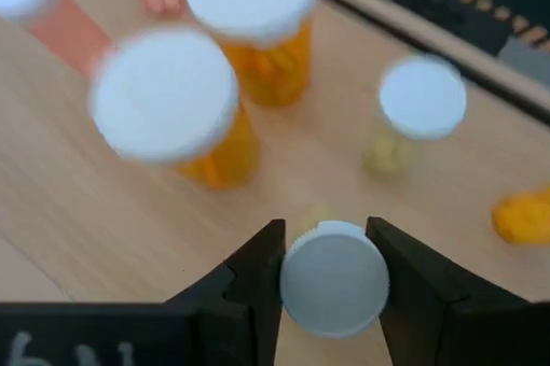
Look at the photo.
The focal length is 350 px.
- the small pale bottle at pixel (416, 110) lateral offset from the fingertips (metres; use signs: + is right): 0.03
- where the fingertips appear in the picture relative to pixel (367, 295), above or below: above
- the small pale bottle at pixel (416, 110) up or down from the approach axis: up
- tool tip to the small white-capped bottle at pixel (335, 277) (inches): 1
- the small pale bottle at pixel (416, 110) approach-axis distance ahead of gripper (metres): 0.01
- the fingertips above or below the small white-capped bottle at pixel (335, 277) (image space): above
